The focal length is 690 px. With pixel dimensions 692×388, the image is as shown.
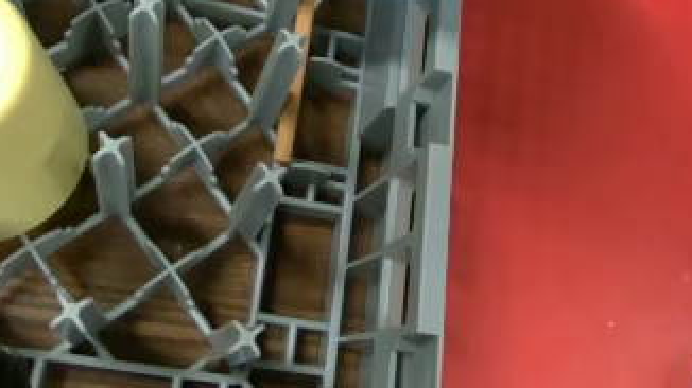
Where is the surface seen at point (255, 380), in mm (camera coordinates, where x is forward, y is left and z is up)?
(293, 37, -77)

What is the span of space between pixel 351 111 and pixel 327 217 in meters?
0.056

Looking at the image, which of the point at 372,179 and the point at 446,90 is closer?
the point at 446,90

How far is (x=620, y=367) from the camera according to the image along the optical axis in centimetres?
35.2

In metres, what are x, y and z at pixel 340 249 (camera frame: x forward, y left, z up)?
(0.313, 0.002, -0.024)

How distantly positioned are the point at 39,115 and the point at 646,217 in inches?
12.31

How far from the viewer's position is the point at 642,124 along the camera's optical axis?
15.58 inches

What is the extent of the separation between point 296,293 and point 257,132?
78 mm

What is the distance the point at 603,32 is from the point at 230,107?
0.756ft

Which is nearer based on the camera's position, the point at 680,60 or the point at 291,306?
the point at 291,306

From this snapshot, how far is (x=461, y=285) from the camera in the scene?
340mm

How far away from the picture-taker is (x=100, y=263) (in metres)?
0.298

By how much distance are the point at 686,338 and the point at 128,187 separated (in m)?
0.296

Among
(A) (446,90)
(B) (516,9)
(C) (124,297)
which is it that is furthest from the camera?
(B) (516,9)

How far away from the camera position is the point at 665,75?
41.1 cm

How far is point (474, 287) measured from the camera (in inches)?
13.46

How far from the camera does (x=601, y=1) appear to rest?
412mm

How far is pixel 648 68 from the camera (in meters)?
0.408

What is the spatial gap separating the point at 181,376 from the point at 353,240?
0.095m

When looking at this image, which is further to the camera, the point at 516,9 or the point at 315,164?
the point at 516,9

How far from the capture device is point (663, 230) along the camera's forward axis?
380 millimetres

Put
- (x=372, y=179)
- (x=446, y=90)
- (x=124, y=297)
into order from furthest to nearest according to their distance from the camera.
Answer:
1. (x=372, y=179)
2. (x=124, y=297)
3. (x=446, y=90)

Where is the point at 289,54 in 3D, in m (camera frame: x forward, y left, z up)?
(0.252, 0.021, 0.052)
